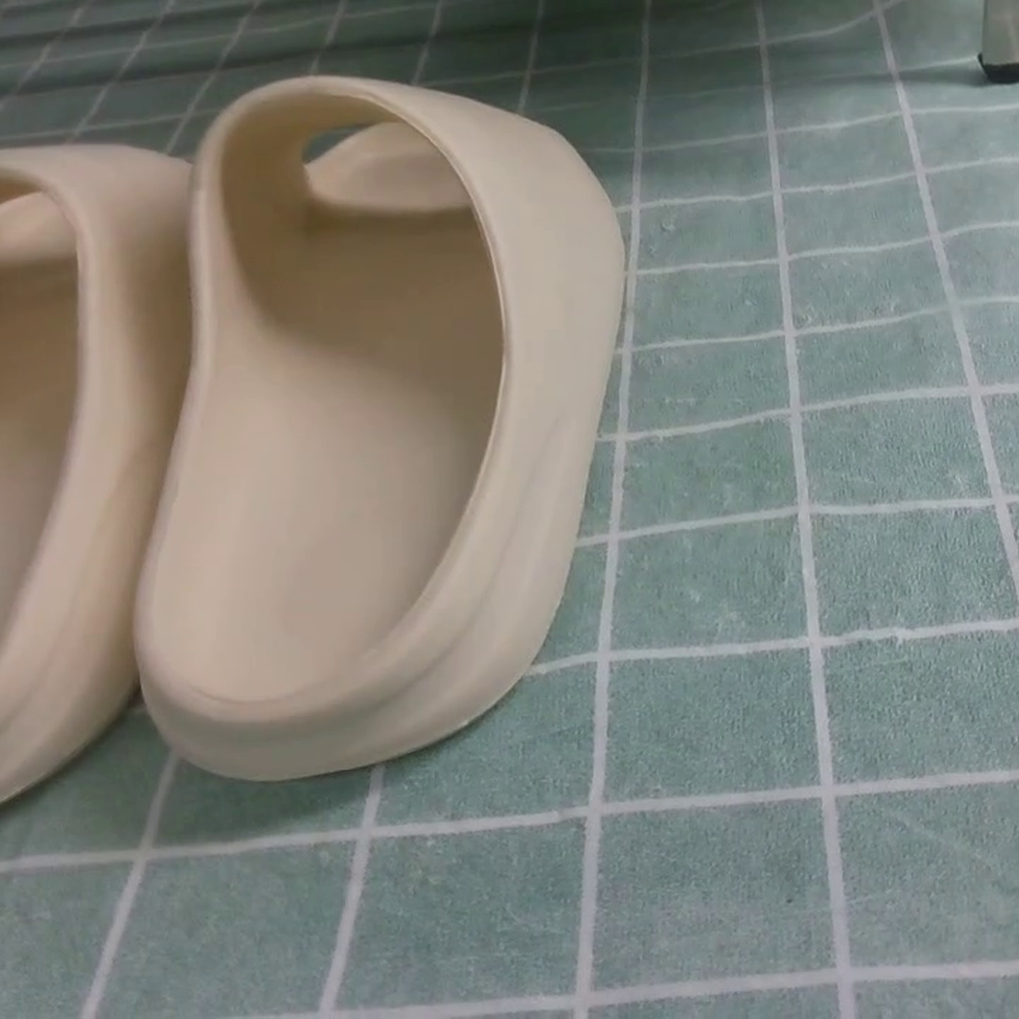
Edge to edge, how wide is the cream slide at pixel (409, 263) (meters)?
To grasp the cream slide at pixel (409, 263), the gripper must open about 0.096 meters.

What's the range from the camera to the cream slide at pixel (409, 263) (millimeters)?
The camera is separated from the cream slide at pixel (409, 263) by 362 millimeters.

